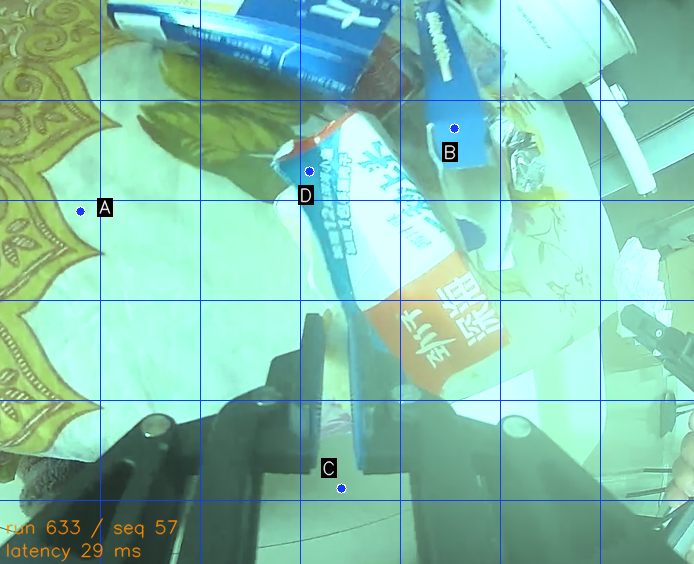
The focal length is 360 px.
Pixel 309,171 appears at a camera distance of 135 millimeters.
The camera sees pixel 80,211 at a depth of 114 millimeters.
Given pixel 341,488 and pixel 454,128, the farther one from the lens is pixel 341,488.
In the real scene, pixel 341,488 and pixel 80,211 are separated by 504 millimeters, point to point.
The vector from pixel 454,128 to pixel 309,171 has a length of 59 millimeters.
